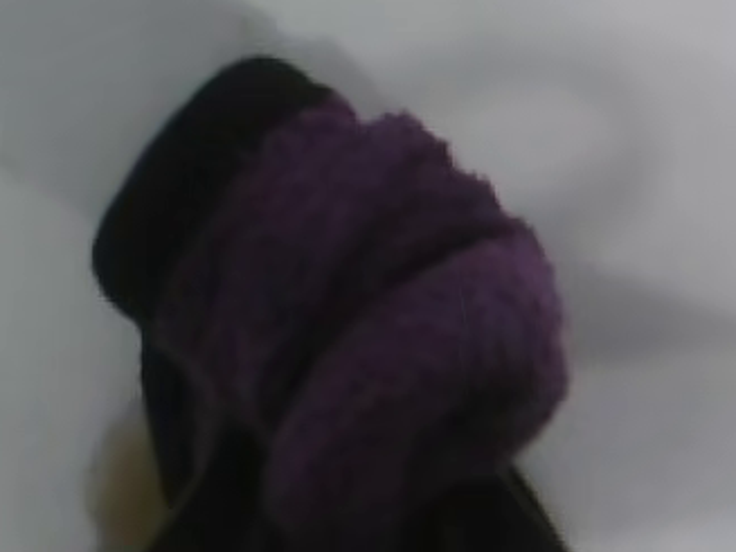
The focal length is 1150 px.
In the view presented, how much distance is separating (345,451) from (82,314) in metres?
0.073

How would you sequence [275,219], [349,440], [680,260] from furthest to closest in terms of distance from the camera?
[680,260], [275,219], [349,440]

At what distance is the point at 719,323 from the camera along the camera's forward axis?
0.464ft

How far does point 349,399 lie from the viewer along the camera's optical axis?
97mm

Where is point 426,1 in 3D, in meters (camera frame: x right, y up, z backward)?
(0.007, 0.035, -0.144)

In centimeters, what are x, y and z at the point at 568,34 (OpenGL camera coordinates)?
(2.5, 3.0, -14.1)

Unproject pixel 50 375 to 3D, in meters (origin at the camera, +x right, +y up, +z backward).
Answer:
(-0.044, -0.014, -0.159)

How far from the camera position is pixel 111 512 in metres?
0.160

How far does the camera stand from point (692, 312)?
0.466ft

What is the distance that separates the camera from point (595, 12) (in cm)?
14.0

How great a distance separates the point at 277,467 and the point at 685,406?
0.204 ft

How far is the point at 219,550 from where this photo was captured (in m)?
0.090

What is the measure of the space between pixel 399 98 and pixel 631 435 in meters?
0.051

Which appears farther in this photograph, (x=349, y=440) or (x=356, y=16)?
(x=356, y=16)

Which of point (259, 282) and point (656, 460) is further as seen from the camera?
point (656, 460)

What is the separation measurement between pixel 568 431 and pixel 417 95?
4.6 cm

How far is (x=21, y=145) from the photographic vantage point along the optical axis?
0.156 m

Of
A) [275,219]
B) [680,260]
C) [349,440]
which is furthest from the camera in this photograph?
[680,260]

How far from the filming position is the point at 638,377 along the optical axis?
14.4cm

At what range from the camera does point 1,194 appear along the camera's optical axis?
158 mm

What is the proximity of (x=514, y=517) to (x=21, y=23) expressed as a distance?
9.9 cm

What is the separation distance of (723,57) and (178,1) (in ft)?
0.226

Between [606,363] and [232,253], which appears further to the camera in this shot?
[606,363]
